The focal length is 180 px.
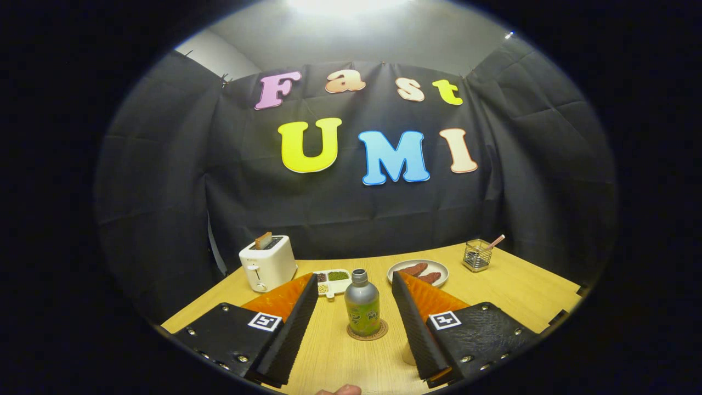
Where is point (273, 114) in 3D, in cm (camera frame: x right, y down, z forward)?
(-43.6, -54.5, 76.1)

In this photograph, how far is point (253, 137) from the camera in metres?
0.749

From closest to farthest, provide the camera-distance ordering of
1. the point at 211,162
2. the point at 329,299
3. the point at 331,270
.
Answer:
the point at 329,299
the point at 331,270
the point at 211,162

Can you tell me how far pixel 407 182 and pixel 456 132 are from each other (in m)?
0.475

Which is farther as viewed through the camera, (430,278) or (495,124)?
(495,124)

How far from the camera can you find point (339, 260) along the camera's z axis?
0.709 meters

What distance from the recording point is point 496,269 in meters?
0.422

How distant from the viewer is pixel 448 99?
83.4 centimetres

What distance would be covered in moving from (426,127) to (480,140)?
0.382 meters

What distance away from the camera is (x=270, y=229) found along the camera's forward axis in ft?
2.536

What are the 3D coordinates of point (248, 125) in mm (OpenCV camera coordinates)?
(-576, -485, 743)

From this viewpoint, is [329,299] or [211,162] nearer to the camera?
[329,299]

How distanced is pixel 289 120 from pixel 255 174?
356mm

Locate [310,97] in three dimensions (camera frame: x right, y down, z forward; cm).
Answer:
(-25.0, -66.0, 77.8)

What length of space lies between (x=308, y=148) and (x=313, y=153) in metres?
0.036

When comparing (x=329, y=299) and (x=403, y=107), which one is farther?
(x=403, y=107)

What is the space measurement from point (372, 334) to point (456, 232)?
762 mm

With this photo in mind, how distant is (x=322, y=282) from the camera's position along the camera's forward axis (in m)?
0.525

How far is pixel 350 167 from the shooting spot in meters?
0.796

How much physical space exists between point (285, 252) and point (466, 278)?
0.583 meters

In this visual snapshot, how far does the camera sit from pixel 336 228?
792 millimetres

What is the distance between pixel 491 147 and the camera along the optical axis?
0.807 m

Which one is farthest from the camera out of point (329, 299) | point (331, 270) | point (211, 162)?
point (211, 162)
